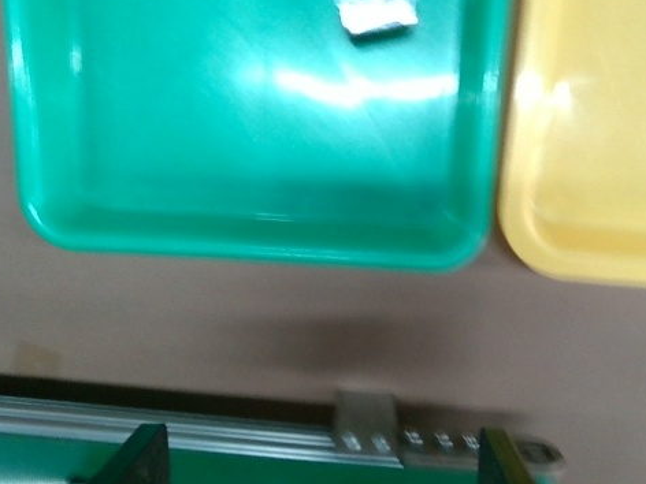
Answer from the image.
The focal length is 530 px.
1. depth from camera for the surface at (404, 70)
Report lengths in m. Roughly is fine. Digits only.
0.28
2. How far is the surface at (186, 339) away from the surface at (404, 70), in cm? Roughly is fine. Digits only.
20
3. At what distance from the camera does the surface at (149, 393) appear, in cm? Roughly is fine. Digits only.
34
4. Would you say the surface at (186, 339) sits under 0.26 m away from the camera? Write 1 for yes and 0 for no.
0
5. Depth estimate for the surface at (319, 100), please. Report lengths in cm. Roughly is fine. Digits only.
29
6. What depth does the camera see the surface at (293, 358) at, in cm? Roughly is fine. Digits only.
32
